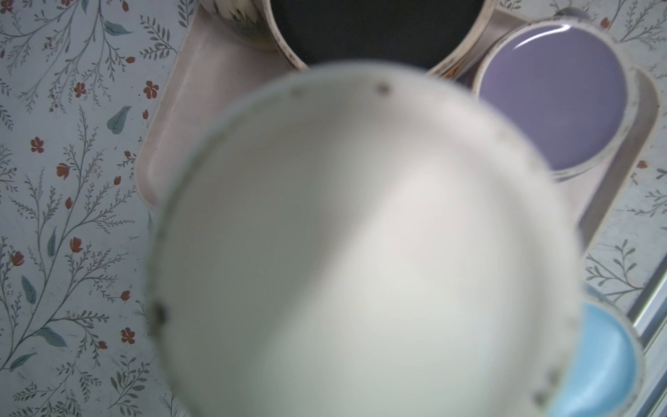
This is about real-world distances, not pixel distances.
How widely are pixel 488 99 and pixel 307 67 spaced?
0.299ft

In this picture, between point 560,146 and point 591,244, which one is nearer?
point 560,146

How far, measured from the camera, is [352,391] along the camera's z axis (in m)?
0.04

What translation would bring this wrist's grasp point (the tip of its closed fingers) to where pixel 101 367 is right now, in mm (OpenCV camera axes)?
(-245, 107, 151)

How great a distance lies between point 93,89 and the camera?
0.24 meters

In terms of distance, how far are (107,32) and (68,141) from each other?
0.11m

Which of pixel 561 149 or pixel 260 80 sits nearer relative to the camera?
pixel 561 149

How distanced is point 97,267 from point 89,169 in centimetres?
9.7

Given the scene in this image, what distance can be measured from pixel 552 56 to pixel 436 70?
0.07m

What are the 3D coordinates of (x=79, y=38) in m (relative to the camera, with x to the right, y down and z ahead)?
(-0.262, -0.164, 0.241)

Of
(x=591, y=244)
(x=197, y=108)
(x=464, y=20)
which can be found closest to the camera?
(x=464, y=20)

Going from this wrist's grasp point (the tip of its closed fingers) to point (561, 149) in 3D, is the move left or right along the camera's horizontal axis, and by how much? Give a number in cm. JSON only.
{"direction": "right", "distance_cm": 11.3}

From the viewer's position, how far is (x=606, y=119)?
0.11 metres

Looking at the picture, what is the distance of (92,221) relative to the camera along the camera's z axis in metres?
0.24

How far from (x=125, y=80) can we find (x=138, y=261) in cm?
17.4

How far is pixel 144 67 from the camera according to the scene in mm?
235

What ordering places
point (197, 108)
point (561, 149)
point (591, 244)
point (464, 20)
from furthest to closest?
point (197, 108) > point (591, 244) > point (561, 149) > point (464, 20)

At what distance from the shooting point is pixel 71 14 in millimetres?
241

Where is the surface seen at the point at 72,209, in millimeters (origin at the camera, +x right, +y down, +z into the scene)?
(-276, 1, 246)

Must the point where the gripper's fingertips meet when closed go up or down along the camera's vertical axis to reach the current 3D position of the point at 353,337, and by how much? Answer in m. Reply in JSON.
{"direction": "up", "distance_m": 0.029}

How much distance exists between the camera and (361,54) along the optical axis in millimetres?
101

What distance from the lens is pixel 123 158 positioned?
0.24 meters

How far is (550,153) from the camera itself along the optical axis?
0.380ft

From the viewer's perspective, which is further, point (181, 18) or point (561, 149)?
point (181, 18)

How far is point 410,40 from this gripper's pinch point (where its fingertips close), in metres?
0.12

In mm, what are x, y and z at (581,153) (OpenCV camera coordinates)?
(121, -25, 114)

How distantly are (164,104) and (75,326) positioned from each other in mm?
241
